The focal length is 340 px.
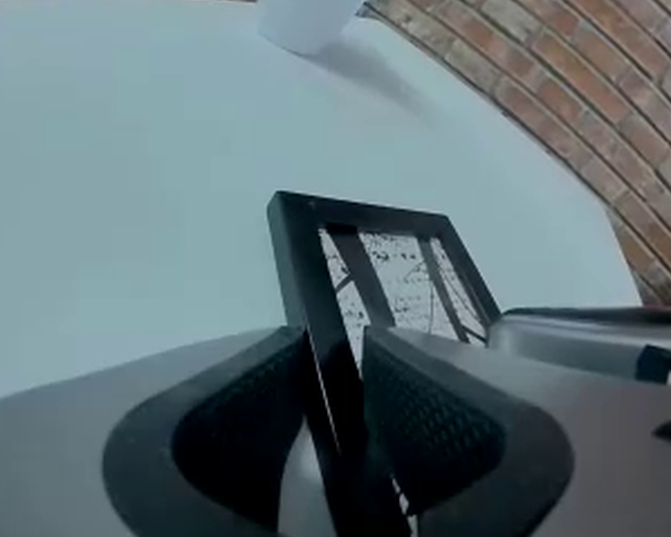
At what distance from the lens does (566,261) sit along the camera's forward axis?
315 mm

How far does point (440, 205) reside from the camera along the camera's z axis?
245 mm

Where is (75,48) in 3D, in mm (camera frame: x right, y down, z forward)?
(-153, -115, 137)

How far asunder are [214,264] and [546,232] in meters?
0.338

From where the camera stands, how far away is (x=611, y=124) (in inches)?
19.86

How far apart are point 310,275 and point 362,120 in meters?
0.182

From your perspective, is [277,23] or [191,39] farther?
[277,23]

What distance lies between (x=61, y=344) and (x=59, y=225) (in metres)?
0.043

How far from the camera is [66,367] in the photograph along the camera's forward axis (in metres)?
0.088

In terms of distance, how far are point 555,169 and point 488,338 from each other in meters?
0.521

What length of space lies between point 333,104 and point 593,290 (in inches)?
12.54

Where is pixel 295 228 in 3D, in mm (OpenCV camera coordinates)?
(-16, -15, 133)

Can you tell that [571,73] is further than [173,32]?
Yes

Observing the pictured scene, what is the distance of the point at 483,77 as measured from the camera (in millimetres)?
553

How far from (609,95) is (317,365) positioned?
0.709 meters

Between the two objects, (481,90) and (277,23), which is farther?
(481,90)

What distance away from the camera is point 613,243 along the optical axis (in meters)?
0.456

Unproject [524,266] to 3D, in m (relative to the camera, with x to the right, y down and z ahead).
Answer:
(0.151, 0.004, 0.261)

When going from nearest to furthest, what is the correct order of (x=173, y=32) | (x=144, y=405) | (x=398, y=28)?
(x=144, y=405)
(x=173, y=32)
(x=398, y=28)

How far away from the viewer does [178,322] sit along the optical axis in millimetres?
113

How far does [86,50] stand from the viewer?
0.462 feet

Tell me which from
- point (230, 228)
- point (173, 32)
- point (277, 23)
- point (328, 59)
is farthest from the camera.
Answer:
point (328, 59)

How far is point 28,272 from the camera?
90 mm
